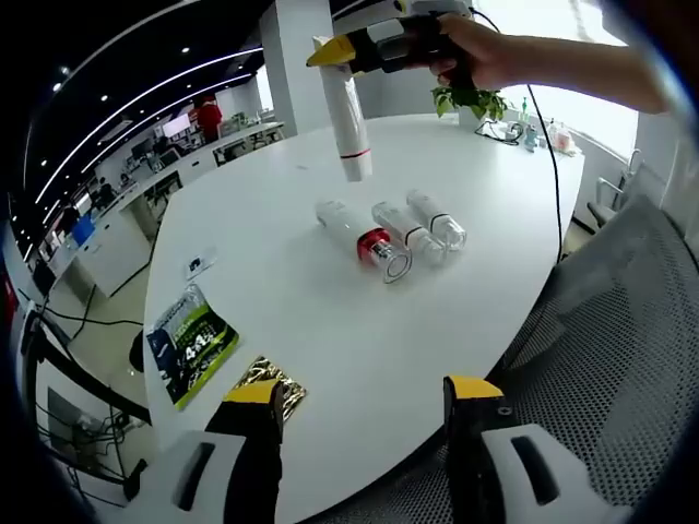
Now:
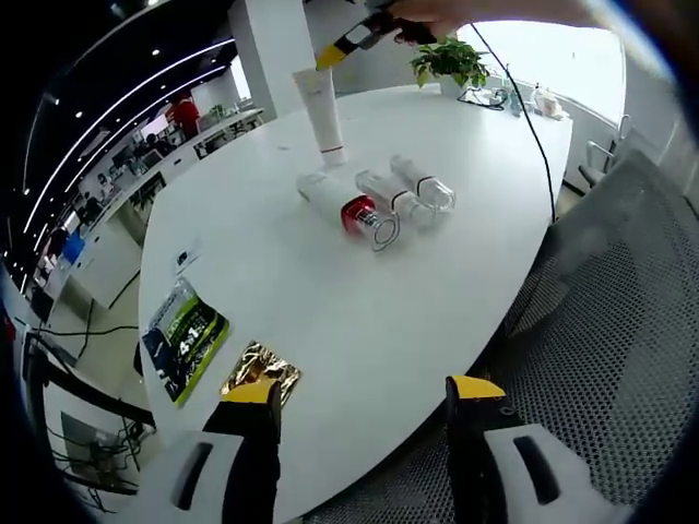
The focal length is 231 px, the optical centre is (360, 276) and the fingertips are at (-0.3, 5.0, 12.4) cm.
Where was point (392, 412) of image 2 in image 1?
[392, 434]
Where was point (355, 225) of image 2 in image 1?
[369, 256]
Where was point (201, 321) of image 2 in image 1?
[210, 330]
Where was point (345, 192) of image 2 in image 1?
[362, 223]
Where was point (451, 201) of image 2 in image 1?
[462, 240]
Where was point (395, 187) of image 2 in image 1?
[411, 222]
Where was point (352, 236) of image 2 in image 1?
[365, 266]
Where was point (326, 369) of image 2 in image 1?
[331, 390]
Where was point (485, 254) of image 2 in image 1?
[490, 293]
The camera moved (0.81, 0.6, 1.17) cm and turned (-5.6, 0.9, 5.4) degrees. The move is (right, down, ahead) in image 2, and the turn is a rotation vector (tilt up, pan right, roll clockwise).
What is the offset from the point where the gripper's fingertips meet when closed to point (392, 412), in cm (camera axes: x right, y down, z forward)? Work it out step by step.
Same point in image 1: (392, 434)
Lens distortion: too large to triangulate
Estimated depth ≈ 14.2 cm
Right of the camera ≈ 2.3 cm
Down from the camera ≈ 9.6 cm
From the fingertips = (right, down, depth) − fingertips = (2.3, 9.6, 14.2) − (-0.3, 5.0, 12.4) = (2.6, 4.6, 1.8) cm
Between the fingers? no
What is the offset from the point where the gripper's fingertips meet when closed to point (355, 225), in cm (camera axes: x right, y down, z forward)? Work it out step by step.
Same point in image 1: (369, 256)
Lens distortion: small
Without the rotation = (369, 256) rotated by (5.6, -0.9, -5.4) degrees = (362, 232)
Shift in x = 362 − 355 = 7 px, too small to triangulate
Estimated depth ≈ 23.5 cm
Right of the camera = (x − centre x) × depth / focal length = (355 − 360) × 23.5 / 231 = -0.5 cm
Down from the camera = (y − centre y) × depth / focal length = (225 − 276) × 23.5 / 231 = -5.2 cm
From the fingertips = (right, down, depth) − fingertips = (-0.5, -5.2, 23.5) − (-0.3, 5.0, 12.4) = (-0.2, -10.2, 11.1) cm
Between the fingers? no
